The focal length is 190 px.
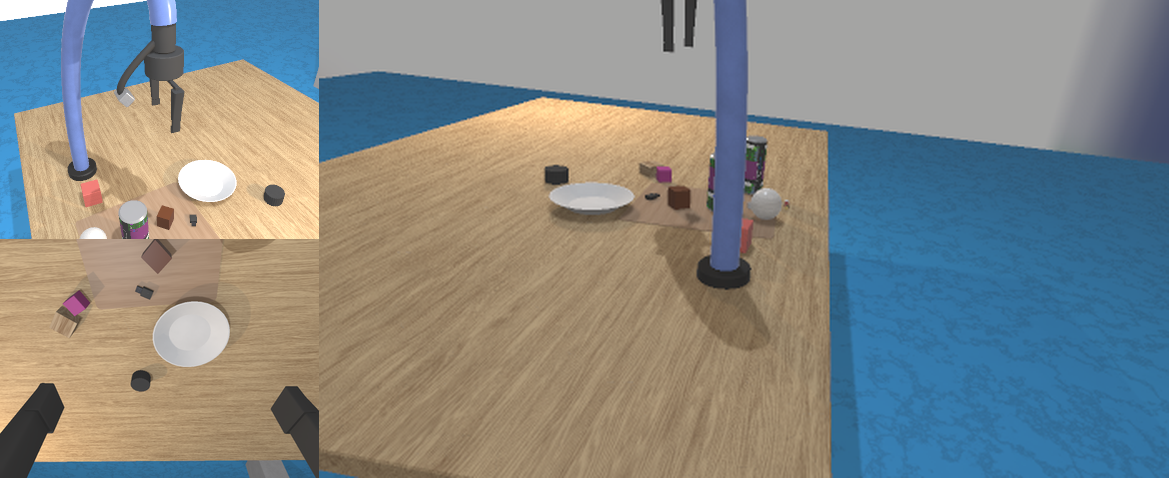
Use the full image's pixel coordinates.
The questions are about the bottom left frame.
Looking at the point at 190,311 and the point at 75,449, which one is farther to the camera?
the point at 75,449

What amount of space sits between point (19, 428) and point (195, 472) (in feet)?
9.021

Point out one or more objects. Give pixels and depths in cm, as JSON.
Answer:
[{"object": "plug", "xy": [144, 291], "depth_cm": 38.3}, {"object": "cap", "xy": [141, 381], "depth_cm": 51.0}, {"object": "plate", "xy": [191, 334], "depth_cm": 44.7}, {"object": "block", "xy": [156, 256], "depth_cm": 31.4}]

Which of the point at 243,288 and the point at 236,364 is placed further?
the point at 236,364

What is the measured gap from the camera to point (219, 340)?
44.4cm

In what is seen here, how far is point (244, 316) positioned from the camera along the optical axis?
16.69 inches

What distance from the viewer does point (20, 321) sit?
439mm

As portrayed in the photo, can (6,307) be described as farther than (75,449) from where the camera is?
No

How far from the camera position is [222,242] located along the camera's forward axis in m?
0.335

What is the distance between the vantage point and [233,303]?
40.6cm

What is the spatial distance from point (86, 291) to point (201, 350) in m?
0.291

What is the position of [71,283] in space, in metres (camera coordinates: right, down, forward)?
(-0.177, -0.151, 0.385)

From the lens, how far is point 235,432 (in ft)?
2.337

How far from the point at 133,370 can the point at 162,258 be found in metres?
0.302

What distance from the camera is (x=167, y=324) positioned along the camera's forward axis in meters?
0.428

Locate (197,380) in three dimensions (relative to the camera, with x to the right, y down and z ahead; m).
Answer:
(0.108, 0.064, 0.549)

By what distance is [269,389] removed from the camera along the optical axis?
1.860 ft

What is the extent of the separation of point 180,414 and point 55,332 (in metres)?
0.451
